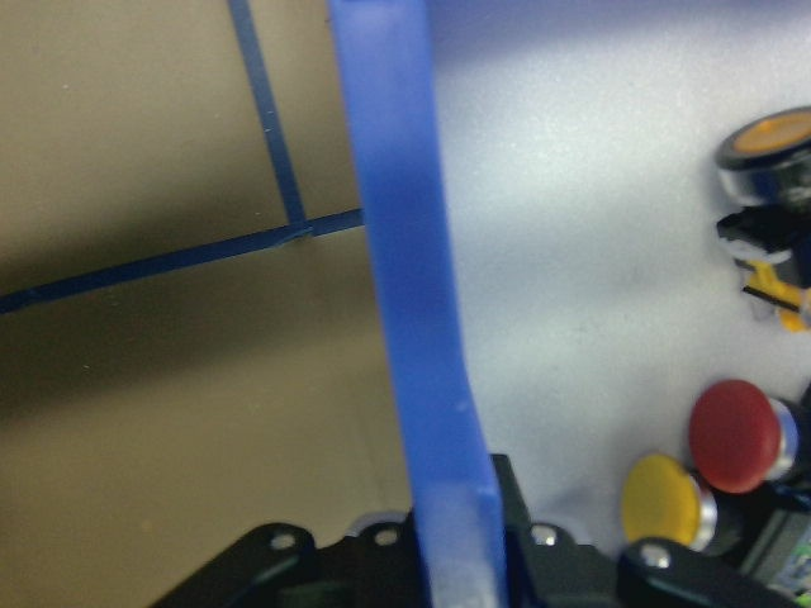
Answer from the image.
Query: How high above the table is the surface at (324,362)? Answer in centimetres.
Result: 0.0
